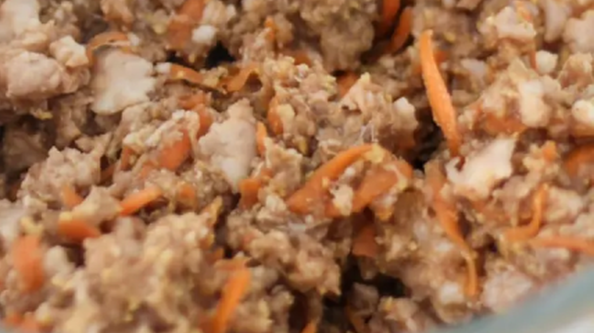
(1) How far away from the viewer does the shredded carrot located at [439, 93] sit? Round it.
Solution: 0.41 m.
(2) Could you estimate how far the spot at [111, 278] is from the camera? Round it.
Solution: 0.37 m.
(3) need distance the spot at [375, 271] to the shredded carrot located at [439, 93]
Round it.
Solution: 0.03 m.
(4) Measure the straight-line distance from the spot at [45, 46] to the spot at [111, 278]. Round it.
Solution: 0.06 m.
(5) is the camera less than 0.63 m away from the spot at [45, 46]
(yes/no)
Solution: Yes.
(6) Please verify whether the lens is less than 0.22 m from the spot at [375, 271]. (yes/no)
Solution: No.
